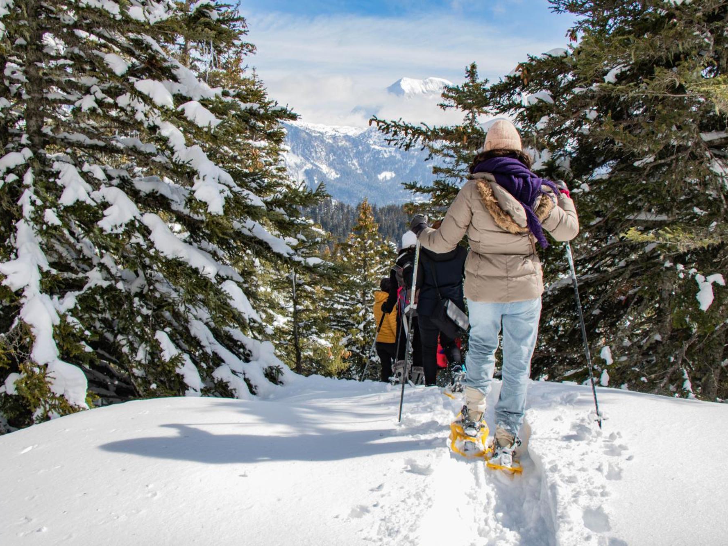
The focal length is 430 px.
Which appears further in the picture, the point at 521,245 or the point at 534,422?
the point at 534,422

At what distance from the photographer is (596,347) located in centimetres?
709

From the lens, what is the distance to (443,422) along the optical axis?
3890 millimetres

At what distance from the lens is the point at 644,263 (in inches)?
249

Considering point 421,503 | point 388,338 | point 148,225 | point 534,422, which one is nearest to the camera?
point 421,503

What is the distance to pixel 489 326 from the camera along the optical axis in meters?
3.34

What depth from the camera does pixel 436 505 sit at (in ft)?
8.26

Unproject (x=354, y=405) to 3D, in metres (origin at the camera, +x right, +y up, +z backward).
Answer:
(-0.11, -1.52, -4.90)

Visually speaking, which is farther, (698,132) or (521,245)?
(698,132)

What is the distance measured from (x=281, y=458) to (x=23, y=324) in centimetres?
336

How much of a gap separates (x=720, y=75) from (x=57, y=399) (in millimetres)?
7789

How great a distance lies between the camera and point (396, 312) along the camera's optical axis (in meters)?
6.57

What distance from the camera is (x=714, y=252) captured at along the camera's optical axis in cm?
603

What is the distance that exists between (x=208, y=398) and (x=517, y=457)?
3318 millimetres

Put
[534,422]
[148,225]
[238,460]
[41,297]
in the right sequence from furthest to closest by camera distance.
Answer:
1. [148,225]
2. [41,297]
3. [534,422]
4. [238,460]

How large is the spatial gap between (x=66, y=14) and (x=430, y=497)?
22.2 feet

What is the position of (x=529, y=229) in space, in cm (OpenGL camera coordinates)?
(121, 32, -314)

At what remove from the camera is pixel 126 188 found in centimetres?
600

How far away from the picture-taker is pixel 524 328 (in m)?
3.23

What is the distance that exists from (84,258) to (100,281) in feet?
2.36

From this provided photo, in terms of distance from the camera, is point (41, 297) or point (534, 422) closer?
point (534, 422)

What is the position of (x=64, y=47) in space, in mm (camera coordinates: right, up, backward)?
(-4109, 3094, -5795)

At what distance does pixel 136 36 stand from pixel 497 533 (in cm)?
672
